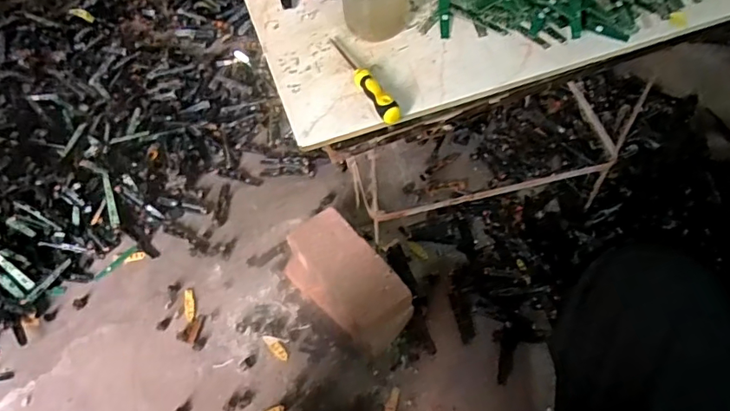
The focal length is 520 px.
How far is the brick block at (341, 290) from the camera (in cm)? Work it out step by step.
Opposite edges: (294, 229), (397, 336)
True size across the view ≈ 25.7 cm
Apparent size = √((397 - 294)² + (336 - 229)²) = 149 px
Distance from the camera = focal length · true size / apparent size = 520 · 25.7 / 149 = 89.7 cm
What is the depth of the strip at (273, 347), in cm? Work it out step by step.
Opposite edges: (269, 335), (286, 361)
True size across the view ≈ 5.2 cm
Apparent size = √((286 - 269)² + (361 - 335)²) = 31 px
Distance from the camera = focal length · true size / apparent size = 520 · 5.2 / 31 = 87.2 cm
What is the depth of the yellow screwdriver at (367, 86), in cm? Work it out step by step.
Opposite edges: (333, 38), (397, 123)
True size across the view ≈ 11.7 cm
Apparent size = √((397 - 333)² + (123 - 38)²) = 106 px
Distance from the camera = focal length · true size / apparent size = 520 · 11.7 / 106 = 57.4 cm
